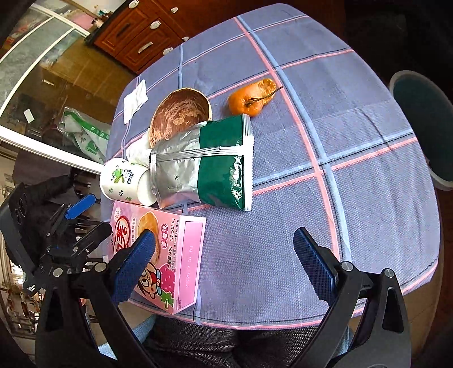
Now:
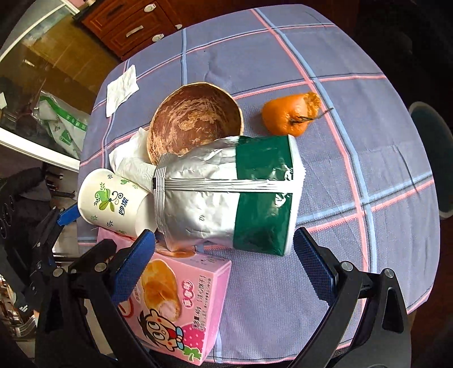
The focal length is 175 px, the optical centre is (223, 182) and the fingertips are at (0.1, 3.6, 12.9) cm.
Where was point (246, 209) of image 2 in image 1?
[205, 168]
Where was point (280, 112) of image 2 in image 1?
[237, 98]
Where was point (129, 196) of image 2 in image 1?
[134, 171]
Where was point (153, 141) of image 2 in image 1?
[153, 134]
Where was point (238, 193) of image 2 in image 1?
[200, 157]
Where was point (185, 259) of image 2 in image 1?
[167, 211]
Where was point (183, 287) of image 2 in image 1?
[161, 230]
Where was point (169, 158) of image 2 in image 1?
[160, 142]
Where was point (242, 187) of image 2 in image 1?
[202, 153]
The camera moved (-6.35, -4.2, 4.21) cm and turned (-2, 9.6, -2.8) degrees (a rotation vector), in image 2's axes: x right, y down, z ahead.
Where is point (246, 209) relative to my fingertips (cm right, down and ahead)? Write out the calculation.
In image 1: (205, 168)
Lens distortion: small
Without the rotation = (205, 168) rotated by (2, -9.6, 2.8) degrees = (175, 160)
Parallax in x = 175 - 246 = -71 px
Pixels from centre = 175 - 223 = -48 px
Depth = (focal length · move right - pixels from centre · move ahead) / parallax = (175 · (-6.35) - (-48) · 4.21) / (-71) = (-1111.25 - (-202.08)) / (-71) = -909.17 / (-71) = 12.8 cm
Right of the camera = (x - centre x) · depth / focal length = (246 - 223) · 12.8 / 175 = 1.7 cm
Down from the camera = (y - centre y) · depth / focal length = (209 - 182) · 12.8 / 175 = 2.0 cm
Offset = (right, down, depth) - fingertips = (1.7, 2.0, 12.8) - (0.1, 3.6, 12.9) = (1.6, -1.6, -0.1) cm
Between the fingers? maybe
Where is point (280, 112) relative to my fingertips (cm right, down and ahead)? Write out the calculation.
In image 1: (237, 98)
Lens distortion: small
Without the rotation = (237, 98) rotated by (2, -9.6, 2.8) degrees = (212, 91)
Parallax in x = 212 - 280 = -68 px
Pixels from centre = 212 - 223 = -11 px
Depth = (focal length · move right - pixels from centre · move ahead) / parallax = (175 · (-6.35) - (-11) · 4.21) / (-68) = (-1111.25 - (-46.31)) / (-68) = -1064.94 / (-68) = 15.7 cm
Right of the camera ≈ 5.6 cm
Down from the camera ≈ -7.0 cm
Offset = (right, down, depth) - fingertips = (5.6, -7.0, 15.7) - (0.1, 3.6, 12.9) = (5.5, -10.6, 2.8) cm
Between the fingers? no
